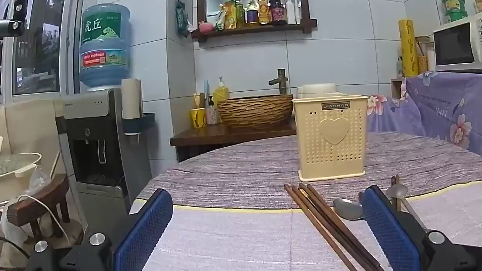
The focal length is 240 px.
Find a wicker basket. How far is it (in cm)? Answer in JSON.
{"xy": [254, 111], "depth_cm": 102.7}
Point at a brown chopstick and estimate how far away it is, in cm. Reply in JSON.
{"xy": [297, 199], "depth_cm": 35.7}
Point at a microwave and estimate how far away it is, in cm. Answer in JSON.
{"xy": [462, 43], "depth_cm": 76.4}
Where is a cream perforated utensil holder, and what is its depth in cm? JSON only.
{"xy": [331, 124], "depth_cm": 41.5}
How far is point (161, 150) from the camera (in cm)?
109.0
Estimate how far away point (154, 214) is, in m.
0.087
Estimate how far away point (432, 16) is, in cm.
104.4
